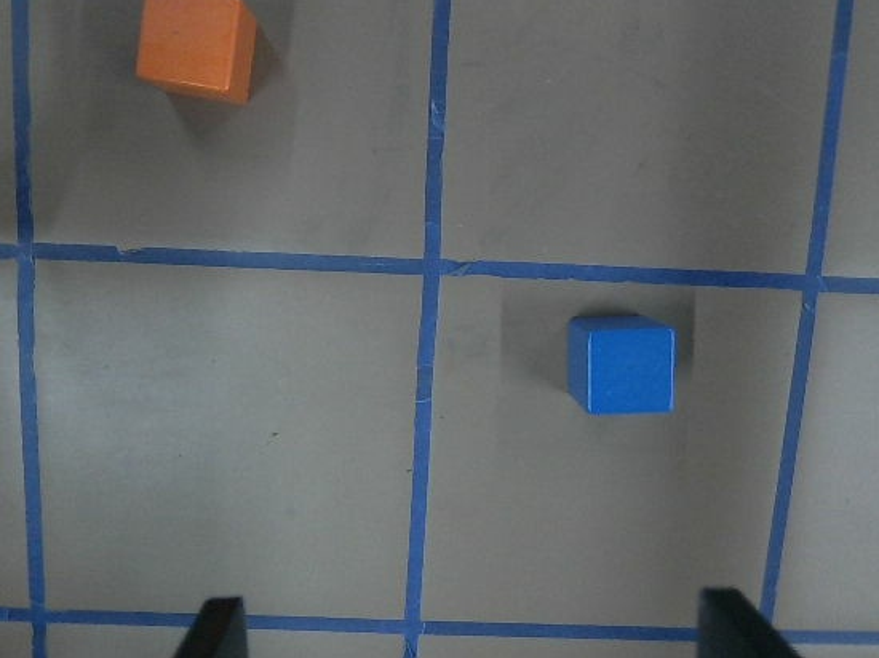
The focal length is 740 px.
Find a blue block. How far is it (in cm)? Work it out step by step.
Pixel: (624, 353)
Edge pixels: (569, 365), (673, 365)
Apparent size = 673 - 569 = 104 px
Physical size ≈ 5.9 cm
Distance = focal length × physical size / apparent size = 740 × 5.9 / 104 = 42.0 cm
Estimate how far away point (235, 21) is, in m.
0.381
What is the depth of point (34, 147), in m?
0.435
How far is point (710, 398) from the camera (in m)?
0.468
